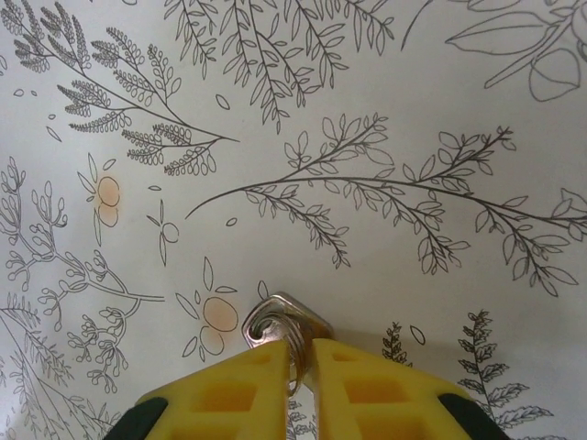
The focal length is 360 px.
Operator: depth from camera for the small silver key at 284,321
Robot: It's about 0.099 m away.
Operator: In this photo, does the surface at 426,88 lie less than 0.12 m from the point the shot was taken from?
Robot: Yes.
Operator: How long would a straight line from the surface at 426,88 to the small silver key at 284,321 be?
Robot: Straight line: 0.068 m.
Operator: Let me know the depth of the surface at 104,203.
Robot: Depth: 0.125 m.
Operator: How far from the surface at 104,203 is the surface at 65,199?
Robot: I get 0.021 m.
Operator: Is the gap between the camera and the surface at 531,236 smaller than 0.037 m?
Robot: No.
Operator: I want to know how far the surface at 385,317 is from the surface at 534,62.
Robot: Estimated: 0.064 m.
